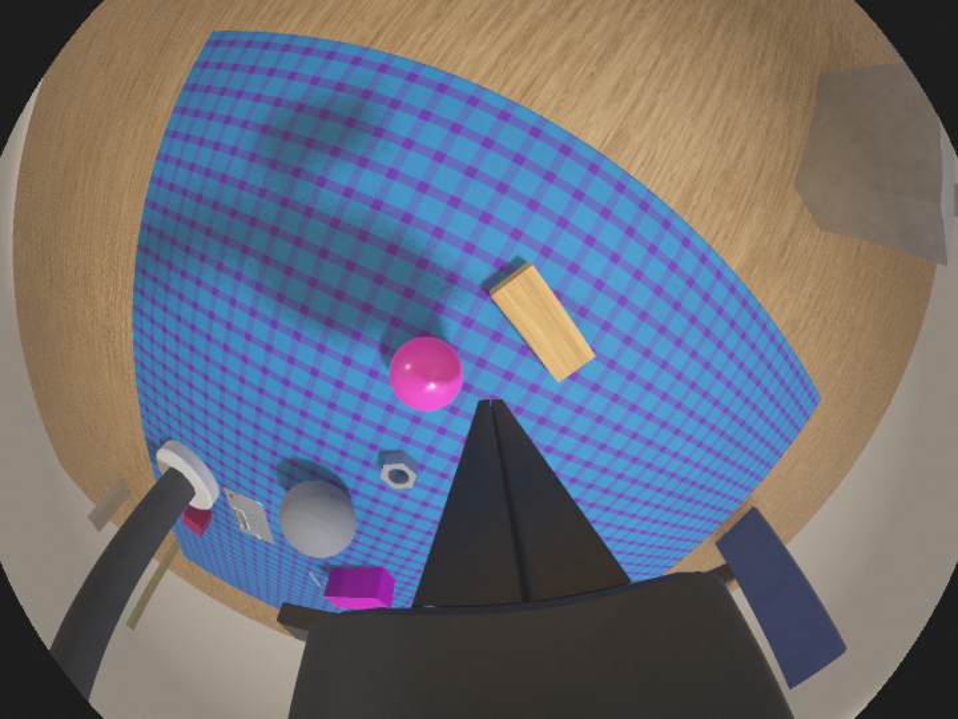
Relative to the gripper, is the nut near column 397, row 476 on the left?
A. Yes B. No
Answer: A
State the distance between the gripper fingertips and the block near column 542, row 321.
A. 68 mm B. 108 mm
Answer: A
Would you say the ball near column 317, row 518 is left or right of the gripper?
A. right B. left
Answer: B
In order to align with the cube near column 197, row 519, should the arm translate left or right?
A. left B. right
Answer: A
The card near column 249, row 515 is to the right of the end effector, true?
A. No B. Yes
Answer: A
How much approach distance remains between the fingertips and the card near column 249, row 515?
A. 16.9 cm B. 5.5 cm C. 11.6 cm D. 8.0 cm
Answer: D
